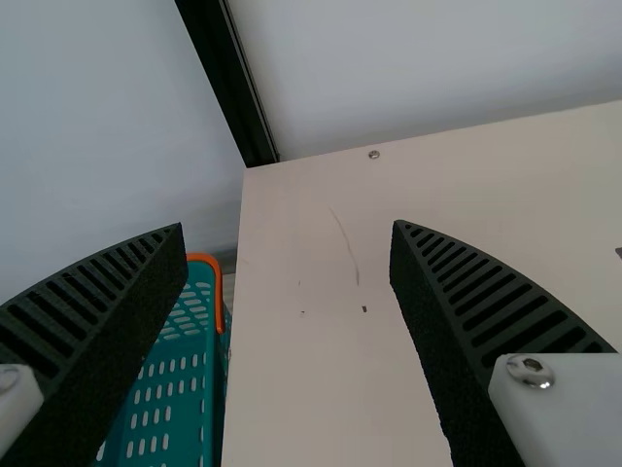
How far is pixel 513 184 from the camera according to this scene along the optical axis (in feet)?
1.338

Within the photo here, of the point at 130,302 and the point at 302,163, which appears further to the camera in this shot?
the point at 302,163

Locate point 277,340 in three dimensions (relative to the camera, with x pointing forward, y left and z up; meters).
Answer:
(0.350, 0.031, -0.104)

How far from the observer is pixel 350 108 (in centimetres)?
50.1

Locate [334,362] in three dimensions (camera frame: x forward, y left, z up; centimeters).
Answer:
(32.8, -2.1, -11.7)

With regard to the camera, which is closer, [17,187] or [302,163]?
[302,163]

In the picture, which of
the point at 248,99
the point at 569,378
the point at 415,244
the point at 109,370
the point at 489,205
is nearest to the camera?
the point at 569,378

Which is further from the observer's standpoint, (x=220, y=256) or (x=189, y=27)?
(x=220, y=256)

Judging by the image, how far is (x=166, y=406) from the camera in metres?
0.562

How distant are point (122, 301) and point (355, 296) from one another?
28.7 centimetres

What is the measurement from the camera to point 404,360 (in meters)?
0.318

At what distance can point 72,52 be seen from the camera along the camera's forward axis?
416 mm

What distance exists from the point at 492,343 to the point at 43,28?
507mm

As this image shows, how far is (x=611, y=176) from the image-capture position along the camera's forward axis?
391 mm

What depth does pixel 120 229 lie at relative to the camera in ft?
2.132

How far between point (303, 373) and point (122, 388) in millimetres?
251

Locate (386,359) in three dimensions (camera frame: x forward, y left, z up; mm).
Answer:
(321, -64, -112)

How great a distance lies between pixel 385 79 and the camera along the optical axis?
473mm

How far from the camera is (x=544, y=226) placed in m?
0.370

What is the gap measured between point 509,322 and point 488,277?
0.015m

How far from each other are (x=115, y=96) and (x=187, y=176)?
0.148 meters

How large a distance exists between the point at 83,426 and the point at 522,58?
0.556 m

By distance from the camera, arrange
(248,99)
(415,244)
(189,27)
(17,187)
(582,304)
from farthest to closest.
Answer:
(17,187) → (248,99) → (189,27) → (582,304) → (415,244)
